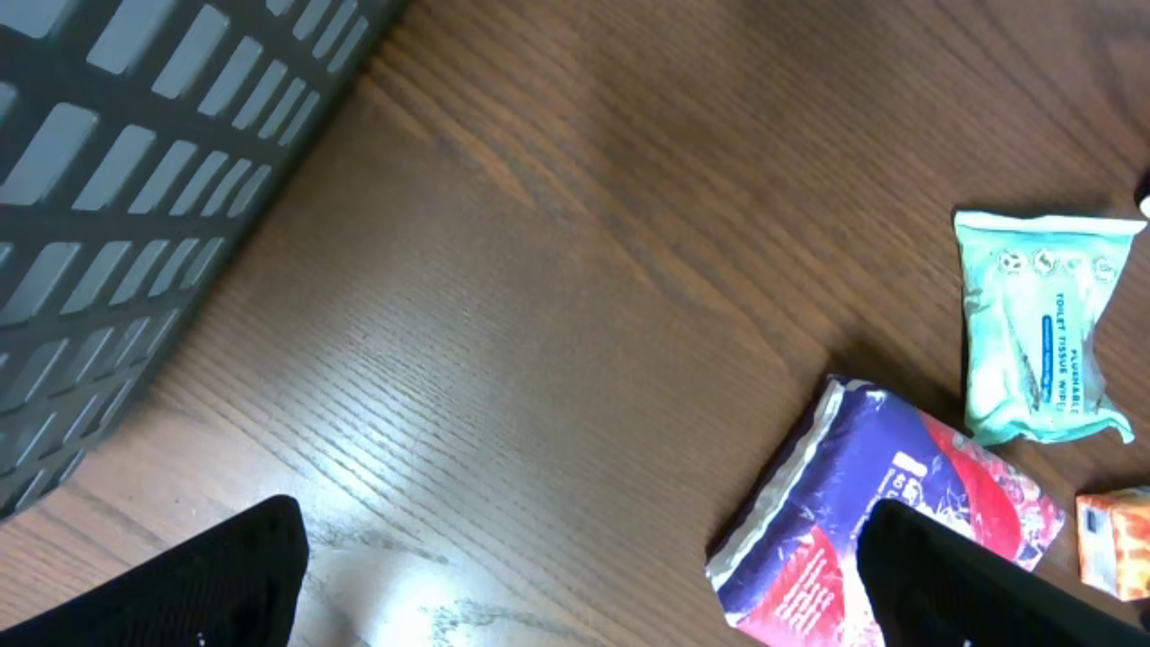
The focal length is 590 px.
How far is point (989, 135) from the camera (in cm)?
31.4
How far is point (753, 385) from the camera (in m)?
0.316
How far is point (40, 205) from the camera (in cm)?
13.3
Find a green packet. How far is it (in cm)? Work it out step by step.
Pixel: (1044, 263)
Opposite edges: (1038, 440), (1050, 216)
Apparent span = √((1050 - 1038)² + (440 - 216)²) = 224 px
Physical span ≈ 11.9 cm
Distance = focal length · physical span / apparent span = 590 · 11.9 / 224 = 31.3 cm
